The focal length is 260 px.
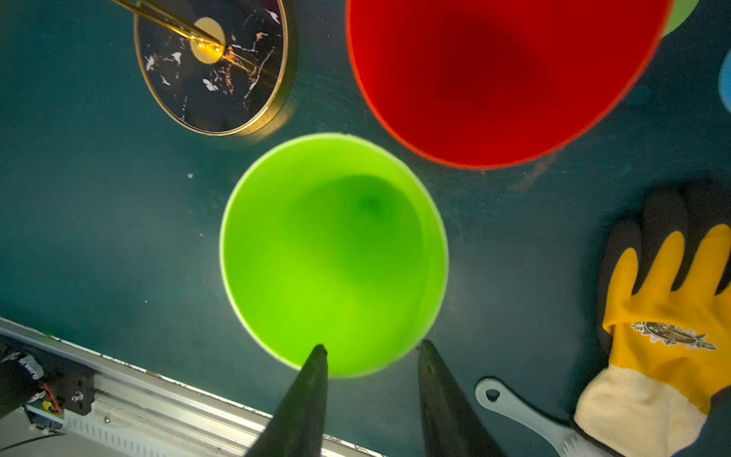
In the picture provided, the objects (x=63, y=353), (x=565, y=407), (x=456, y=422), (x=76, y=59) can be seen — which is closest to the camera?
(x=456, y=422)

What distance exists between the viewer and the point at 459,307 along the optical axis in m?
0.257

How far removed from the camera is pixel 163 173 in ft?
0.944

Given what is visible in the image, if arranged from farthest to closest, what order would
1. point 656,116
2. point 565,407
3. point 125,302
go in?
point 125,302 > point 565,407 > point 656,116

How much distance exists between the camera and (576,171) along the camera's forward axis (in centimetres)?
21.9

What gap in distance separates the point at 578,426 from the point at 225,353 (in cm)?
38.2

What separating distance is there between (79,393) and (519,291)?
0.584 m

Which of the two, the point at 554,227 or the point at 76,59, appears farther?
the point at 76,59

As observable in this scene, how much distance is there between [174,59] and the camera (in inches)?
9.52

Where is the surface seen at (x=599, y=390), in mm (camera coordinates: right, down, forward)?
(207, 153, 230)

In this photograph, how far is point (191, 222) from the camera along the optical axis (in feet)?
0.961

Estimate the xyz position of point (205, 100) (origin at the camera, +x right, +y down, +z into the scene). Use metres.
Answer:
(-0.154, -0.097, 0.244)

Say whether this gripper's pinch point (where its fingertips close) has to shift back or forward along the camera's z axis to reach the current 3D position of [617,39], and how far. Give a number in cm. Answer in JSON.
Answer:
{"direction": "back", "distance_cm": 2.1}

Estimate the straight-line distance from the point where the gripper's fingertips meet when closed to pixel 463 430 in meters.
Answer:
0.043

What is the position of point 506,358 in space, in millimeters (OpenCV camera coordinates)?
(140, 141, 258)

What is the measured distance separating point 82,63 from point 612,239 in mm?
550

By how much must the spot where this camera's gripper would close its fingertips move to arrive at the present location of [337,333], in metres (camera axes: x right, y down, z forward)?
(-0.013, 0.003, 0.023)

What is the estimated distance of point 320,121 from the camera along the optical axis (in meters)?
0.248

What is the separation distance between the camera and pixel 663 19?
64mm

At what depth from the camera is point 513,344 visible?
0.254 m

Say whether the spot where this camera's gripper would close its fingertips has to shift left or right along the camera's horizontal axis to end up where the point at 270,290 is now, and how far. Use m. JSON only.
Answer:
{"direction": "left", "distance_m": 0.042}

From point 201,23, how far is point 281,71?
3.34 inches

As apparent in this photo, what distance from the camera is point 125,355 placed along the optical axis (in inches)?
13.71

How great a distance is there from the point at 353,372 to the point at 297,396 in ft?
0.106

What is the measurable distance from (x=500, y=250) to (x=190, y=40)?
0.339 meters

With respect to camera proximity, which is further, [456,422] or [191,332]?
[191,332]

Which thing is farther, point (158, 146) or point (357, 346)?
point (158, 146)
